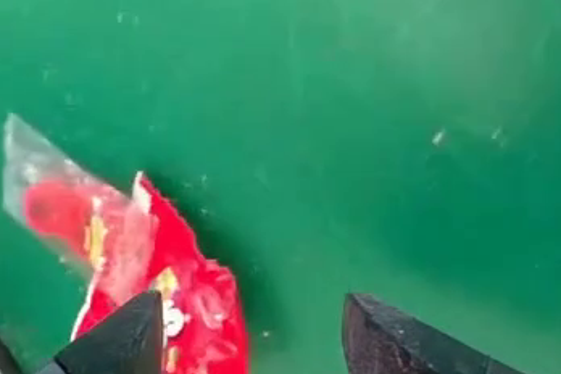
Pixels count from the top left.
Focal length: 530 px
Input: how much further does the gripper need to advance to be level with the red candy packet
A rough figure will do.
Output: Roughly 2 inches
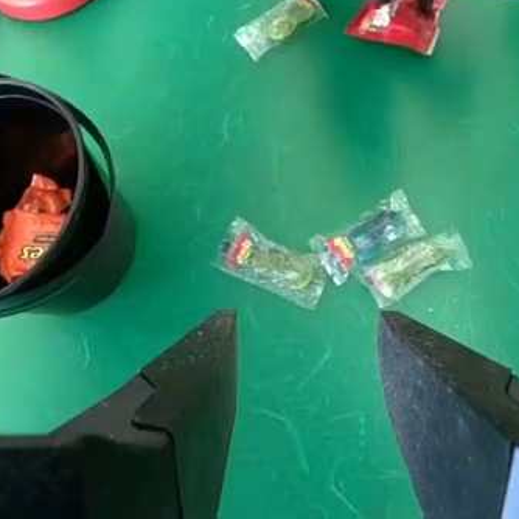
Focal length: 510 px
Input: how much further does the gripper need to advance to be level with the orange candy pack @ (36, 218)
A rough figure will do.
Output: Roughly 9 inches
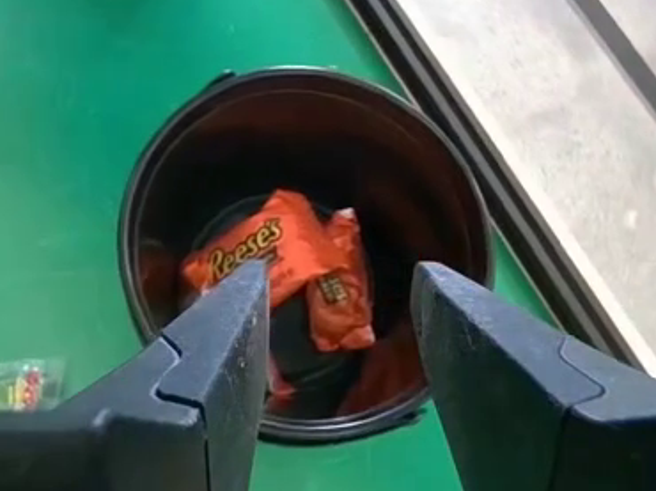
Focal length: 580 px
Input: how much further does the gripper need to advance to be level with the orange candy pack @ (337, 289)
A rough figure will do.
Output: Roughly 7 inches
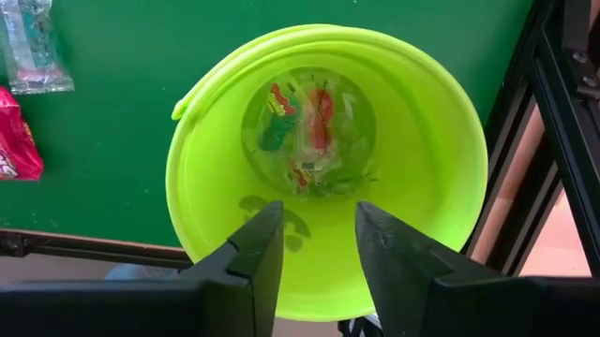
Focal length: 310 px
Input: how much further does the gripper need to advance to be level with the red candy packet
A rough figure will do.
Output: Roughly 5 inches
